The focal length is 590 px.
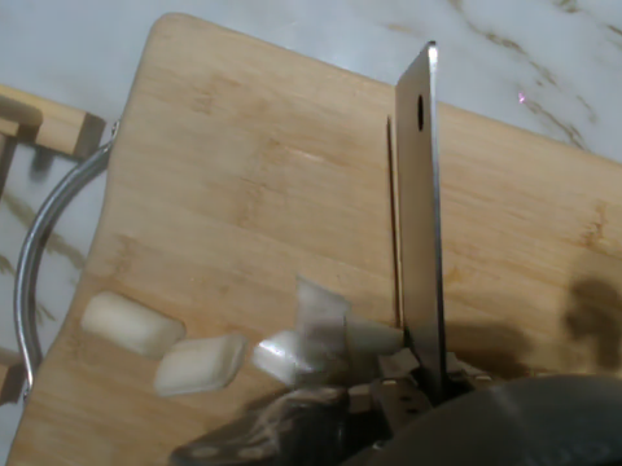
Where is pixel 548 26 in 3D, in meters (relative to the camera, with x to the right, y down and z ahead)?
(0.108, -0.094, 0.268)

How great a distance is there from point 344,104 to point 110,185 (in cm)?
10.6

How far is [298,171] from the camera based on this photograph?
251 millimetres

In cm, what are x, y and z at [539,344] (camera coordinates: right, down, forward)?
(9.7, 4.8, 24.9)

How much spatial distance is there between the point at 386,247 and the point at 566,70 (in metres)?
0.117

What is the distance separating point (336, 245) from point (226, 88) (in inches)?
3.21

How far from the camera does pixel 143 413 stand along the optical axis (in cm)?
25.3

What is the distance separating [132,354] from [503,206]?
6.71 inches

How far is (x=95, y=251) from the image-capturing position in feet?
0.830

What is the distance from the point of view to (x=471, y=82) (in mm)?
268

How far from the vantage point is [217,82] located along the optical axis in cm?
25.0

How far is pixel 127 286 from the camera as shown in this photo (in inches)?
9.95

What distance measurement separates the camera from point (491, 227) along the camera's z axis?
0.249 meters

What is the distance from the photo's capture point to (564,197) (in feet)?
0.815

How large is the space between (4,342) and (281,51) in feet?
0.596

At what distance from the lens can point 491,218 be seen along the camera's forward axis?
0.249 metres

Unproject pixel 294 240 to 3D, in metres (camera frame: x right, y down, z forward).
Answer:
(-0.007, 0.003, 0.251)

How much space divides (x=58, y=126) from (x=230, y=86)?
0.074 m
